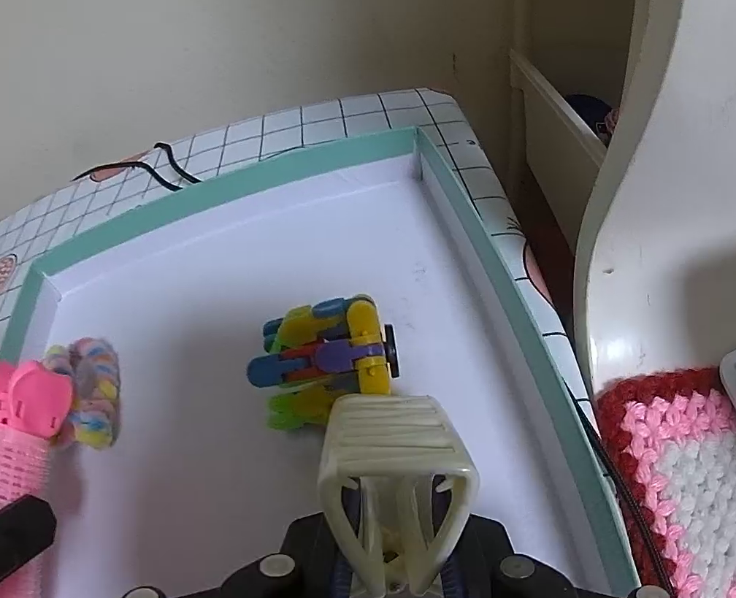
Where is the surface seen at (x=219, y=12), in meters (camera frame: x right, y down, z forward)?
(-0.128, -0.250, 0.314)

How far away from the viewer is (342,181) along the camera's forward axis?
0.736 ft

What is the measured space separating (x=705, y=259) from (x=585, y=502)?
0.121 meters

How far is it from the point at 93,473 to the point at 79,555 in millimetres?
35

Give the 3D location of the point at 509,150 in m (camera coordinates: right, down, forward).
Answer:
(0.141, -0.156, 0.427)

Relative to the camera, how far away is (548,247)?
14.73 inches

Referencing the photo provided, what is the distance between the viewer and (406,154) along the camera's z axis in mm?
219

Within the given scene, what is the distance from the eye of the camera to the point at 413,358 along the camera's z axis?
0.530 ft

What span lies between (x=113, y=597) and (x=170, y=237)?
0.578 feet

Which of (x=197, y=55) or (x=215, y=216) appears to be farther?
(x=197, y=55)

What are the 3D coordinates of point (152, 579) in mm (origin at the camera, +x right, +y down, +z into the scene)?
(-77, 93, 120)

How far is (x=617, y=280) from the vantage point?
15.5cm

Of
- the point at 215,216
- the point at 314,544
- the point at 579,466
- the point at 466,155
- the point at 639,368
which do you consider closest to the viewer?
the point at 314,544

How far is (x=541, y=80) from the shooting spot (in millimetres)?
289

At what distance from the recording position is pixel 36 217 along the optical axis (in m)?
0.315

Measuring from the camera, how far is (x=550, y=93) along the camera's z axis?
273mm

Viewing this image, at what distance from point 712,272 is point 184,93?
1.384ft

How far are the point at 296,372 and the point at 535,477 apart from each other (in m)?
0.081

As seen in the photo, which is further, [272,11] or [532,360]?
[272,11]

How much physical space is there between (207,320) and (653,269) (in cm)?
18.8

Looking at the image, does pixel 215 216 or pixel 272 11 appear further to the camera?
pixel 272 11

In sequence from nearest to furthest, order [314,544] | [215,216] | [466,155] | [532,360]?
[314,544]
[532,360]
[215,216]
[466,155]

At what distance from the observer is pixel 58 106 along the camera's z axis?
338 mm
